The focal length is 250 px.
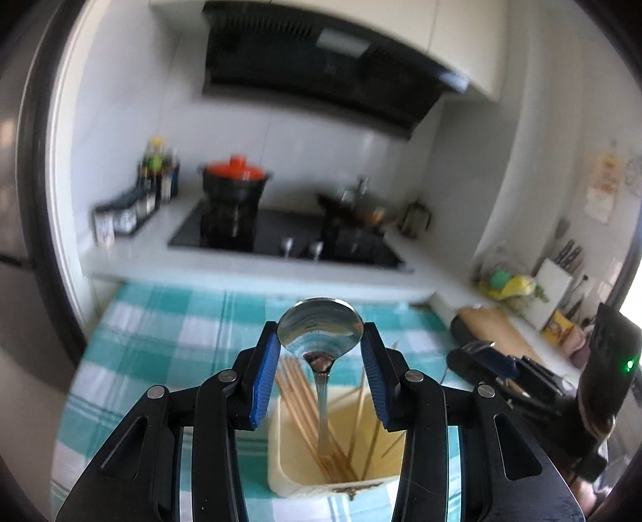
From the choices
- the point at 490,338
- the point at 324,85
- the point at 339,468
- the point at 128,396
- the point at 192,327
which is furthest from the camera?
the point at 324,85

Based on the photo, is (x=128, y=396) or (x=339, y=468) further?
(x=128, y=396)

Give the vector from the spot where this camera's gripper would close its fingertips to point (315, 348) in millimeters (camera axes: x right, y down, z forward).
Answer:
(-1, 2, -24)

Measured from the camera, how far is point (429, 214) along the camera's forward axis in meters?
1.059

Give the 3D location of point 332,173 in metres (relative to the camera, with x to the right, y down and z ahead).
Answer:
(0.061, -0.412, 1.050)

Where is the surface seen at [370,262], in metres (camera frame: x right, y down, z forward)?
(0.162, -0.010, 0.771)

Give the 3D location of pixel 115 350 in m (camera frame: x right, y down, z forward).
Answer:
(-0.378, 0.157, 0.324)

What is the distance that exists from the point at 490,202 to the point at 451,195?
0.733ft

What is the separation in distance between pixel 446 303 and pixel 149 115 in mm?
1226

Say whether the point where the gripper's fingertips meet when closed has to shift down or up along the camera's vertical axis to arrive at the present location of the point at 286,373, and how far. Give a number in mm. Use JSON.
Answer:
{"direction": "down", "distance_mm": 86}

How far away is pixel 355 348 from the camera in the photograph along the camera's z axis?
51.2 centimetres

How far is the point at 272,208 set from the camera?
3.266 ft

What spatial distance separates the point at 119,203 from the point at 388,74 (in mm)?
986

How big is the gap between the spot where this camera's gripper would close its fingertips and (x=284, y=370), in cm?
15.9

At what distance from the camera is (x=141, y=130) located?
0.622m

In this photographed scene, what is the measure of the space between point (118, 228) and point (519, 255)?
1.375 m

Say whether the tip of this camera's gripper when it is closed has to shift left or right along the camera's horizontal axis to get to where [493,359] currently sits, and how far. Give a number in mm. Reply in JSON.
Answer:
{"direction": "right", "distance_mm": 143}

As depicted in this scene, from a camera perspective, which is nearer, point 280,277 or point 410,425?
point 410,425

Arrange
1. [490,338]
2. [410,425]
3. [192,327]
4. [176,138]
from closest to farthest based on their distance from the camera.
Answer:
1. [410,425]
2. [192,327]
3. [490,338]
4. [176,138]

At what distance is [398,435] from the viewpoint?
25.1cm

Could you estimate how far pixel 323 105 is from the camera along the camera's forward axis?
2.635ft

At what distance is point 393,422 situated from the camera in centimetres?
6.4

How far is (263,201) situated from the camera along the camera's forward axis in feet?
3.441

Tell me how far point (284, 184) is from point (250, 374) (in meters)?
1.038

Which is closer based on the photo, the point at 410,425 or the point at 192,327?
the point at 410,425

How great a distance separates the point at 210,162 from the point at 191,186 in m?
0.133

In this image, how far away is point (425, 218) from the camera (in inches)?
42.24
